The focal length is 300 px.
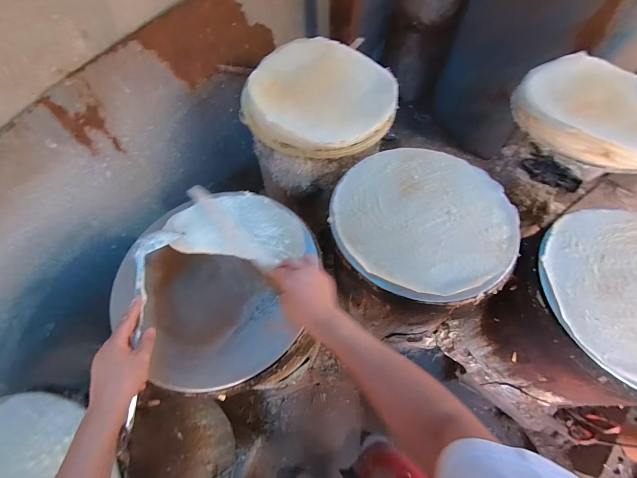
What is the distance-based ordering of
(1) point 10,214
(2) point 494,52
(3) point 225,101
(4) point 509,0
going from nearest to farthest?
(1) point 10,214 < (3) point 225,101 < (4) point 509,0 < (2) point 494,52

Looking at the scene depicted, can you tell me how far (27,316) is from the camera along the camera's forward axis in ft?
2.193

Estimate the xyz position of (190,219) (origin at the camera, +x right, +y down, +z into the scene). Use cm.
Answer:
(-25.8, -4.0, 59.5)

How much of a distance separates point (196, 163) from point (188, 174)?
0.158 ft

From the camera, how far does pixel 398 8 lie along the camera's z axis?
5.443ft

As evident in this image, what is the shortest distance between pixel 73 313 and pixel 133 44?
0.682 meters

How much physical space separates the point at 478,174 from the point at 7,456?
96.8 cm

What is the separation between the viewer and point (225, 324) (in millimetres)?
495

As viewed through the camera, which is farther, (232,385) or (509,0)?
(509,0)

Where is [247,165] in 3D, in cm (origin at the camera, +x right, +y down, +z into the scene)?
(-28.4, -29.4, 118.3)

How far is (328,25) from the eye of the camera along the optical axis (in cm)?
132.2

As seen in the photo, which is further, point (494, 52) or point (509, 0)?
point (494, 52)

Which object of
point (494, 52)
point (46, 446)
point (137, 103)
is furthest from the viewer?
point (494, 52)

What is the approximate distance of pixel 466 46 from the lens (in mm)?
1669

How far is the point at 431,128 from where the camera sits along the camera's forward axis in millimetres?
2046

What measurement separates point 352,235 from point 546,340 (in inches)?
16.65

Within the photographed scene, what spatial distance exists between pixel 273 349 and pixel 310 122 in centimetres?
51.8

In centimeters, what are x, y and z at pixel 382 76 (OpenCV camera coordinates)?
(16.9, -43.0, 78.7)

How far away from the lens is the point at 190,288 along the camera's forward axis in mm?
532

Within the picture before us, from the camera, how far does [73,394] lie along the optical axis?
0.469m

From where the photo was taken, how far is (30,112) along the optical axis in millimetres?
575

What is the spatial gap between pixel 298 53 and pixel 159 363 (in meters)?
0.819

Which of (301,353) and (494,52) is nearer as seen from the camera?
(301,353)
